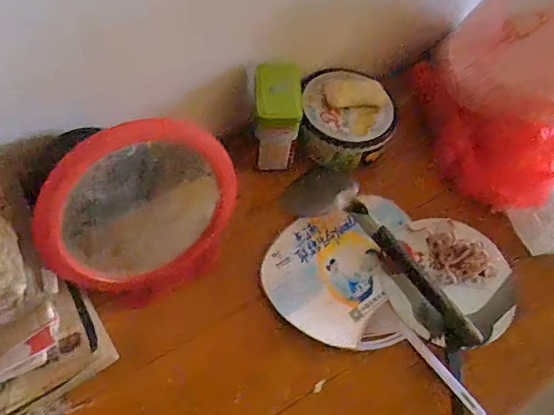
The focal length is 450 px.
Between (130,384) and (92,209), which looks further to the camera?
(130,384)

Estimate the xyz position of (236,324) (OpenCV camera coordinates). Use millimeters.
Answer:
(-48, 139, 527)

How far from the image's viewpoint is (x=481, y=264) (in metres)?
0.58

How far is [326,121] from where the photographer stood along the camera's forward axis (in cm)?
62.6

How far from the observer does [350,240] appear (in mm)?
599

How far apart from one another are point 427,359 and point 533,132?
0.32 meters

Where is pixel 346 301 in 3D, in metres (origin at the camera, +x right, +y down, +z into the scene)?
(0.087, 0.118, 0.557)

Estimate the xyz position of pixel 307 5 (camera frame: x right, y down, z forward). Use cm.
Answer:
(6.1, -39.9, 87.9)

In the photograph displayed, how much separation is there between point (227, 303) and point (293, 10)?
0.63 metres

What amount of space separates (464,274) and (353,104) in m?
0.28

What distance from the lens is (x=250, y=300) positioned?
53.3 centimetres

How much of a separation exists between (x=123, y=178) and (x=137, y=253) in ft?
0.35

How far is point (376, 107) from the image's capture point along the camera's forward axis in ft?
2.09

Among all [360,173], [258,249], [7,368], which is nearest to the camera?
[7,368]

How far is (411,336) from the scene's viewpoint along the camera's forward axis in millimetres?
541

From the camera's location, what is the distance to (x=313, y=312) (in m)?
0.54

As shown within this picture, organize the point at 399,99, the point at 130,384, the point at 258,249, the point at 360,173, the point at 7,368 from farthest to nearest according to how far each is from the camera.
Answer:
the point at 399,99
the point at 360,173
the point at 258,249
the point at 130,384
the point at 7,368

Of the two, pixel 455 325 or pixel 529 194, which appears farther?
pixel 529 194

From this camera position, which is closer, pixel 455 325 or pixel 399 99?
pixel 455 325

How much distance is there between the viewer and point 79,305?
487 mm

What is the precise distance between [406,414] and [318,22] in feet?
2.35

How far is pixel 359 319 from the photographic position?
1.792 ft

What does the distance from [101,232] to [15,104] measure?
0.52 m
